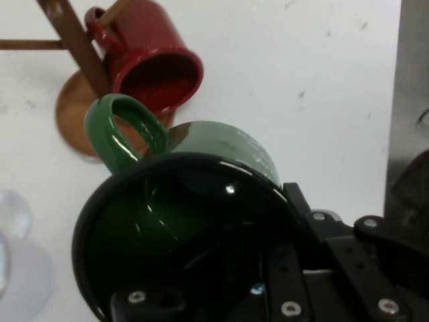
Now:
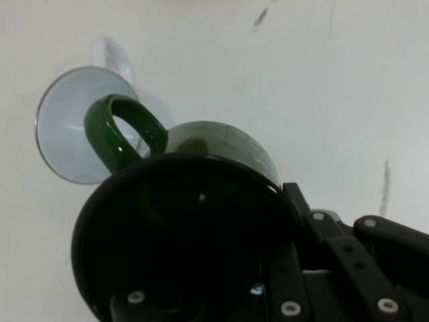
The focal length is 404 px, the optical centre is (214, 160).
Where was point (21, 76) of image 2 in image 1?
out of view
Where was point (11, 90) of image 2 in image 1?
out of view
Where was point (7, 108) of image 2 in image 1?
out of view
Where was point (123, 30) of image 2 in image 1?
[35, 180]
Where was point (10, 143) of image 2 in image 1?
out of view
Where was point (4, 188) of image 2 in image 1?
out of view
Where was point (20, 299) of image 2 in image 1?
out of view
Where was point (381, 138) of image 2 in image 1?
out of view
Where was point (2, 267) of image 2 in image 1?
out of view
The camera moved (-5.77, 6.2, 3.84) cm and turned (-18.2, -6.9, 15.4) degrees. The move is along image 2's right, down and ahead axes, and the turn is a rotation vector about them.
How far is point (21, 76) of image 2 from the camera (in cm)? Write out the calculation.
In image 1: out of view, so can't triangulate
Estimated depth ≈ 48.8 cm
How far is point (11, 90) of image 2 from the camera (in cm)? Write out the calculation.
In image 1: out of view, so can't triangulate
Estimated depth ≈ 49.1 cm
